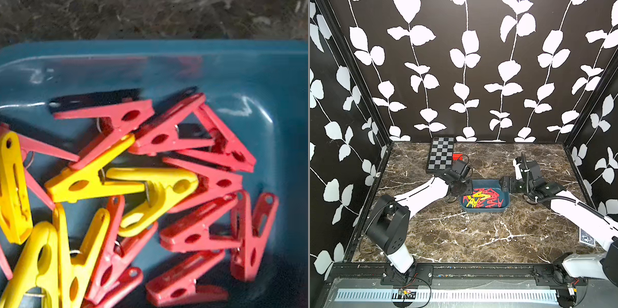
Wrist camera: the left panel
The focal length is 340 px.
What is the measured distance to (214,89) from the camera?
0.770ft

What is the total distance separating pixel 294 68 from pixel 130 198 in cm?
11.1

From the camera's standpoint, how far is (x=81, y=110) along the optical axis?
0.18 meters

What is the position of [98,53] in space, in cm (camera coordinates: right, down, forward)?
(-2.0, -3.3, 11.8)

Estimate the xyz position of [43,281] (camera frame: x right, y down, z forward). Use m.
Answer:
(-0.055, 0.060, 0.165)

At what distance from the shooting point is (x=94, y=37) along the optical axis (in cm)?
18.9

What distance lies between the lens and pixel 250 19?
255mm

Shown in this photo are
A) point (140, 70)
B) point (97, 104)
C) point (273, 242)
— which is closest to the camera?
point (140, 70)

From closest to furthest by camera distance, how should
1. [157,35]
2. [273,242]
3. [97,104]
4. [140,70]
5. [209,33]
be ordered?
[140,70] < [97,104] < [157,35] < [209,33] < [273,242]

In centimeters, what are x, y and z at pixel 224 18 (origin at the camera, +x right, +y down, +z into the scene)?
(4.2, -8.3, 24.3)

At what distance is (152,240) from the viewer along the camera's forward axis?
0.22 metres

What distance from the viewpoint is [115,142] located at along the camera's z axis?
0.19m

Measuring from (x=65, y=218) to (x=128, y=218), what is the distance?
4.1cm

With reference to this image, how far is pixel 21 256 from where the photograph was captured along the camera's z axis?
164 mm

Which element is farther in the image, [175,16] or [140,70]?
[175,16]

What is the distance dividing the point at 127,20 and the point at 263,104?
0.362 ft

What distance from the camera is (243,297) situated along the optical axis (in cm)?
25.8

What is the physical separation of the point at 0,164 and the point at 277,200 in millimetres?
188

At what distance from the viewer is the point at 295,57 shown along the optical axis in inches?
7.41

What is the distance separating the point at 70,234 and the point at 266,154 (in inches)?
5.85

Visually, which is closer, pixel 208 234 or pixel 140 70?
pixel 140 70

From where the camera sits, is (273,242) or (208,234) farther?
(273,242)

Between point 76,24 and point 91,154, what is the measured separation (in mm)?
68
